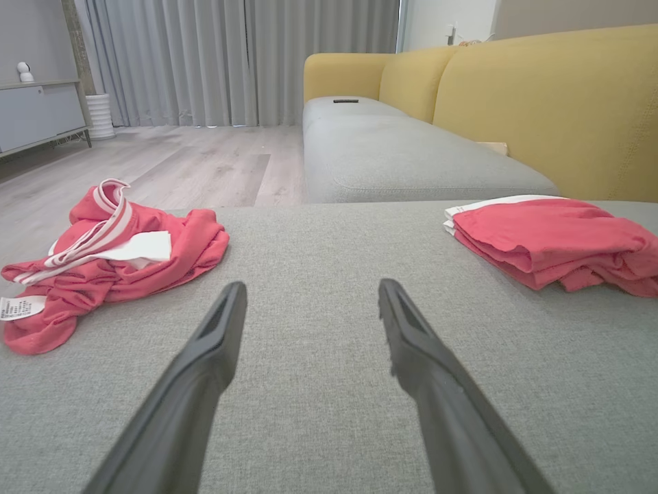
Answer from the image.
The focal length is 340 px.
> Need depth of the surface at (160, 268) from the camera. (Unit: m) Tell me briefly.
Around 0.29 m.
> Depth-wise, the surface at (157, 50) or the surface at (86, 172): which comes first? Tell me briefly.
The surface at (86, 172) is closest.
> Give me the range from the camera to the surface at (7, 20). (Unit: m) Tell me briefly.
2.19 m.
